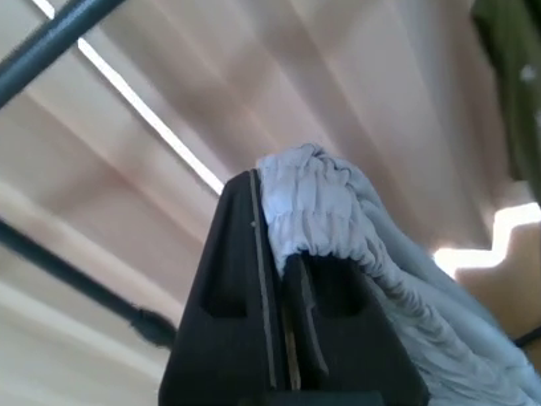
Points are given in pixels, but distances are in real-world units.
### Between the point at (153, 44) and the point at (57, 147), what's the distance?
About 0.189 m apart.

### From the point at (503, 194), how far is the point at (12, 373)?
~1.080 m

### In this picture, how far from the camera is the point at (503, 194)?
The depth is 0.962 m.

